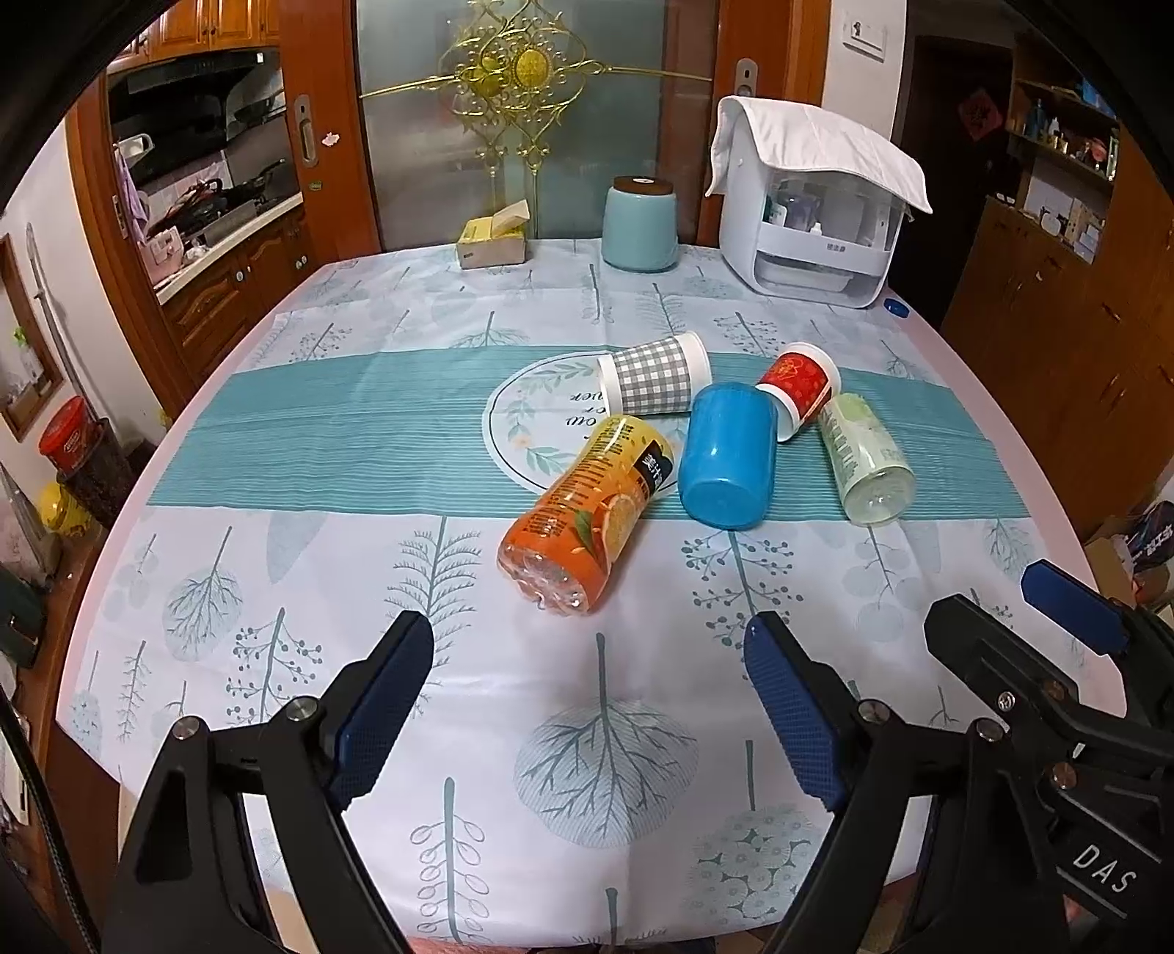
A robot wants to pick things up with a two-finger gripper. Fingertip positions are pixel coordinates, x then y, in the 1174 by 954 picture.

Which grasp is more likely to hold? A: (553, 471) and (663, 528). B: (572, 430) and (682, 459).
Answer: A

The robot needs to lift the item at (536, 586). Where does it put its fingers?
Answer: [[533, 494], [655, 534]]

